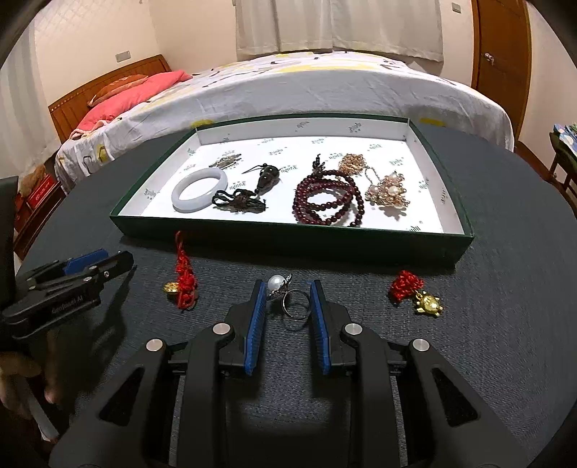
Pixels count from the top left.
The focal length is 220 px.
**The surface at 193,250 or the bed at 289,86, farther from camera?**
the bed at 289,86

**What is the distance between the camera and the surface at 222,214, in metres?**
0.203 m

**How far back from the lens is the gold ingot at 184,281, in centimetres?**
14.7 cm

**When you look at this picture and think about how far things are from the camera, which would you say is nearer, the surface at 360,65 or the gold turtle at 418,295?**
the gold turtle at 418,295

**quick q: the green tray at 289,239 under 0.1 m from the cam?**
nope

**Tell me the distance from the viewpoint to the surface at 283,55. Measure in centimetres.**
120.9 cm

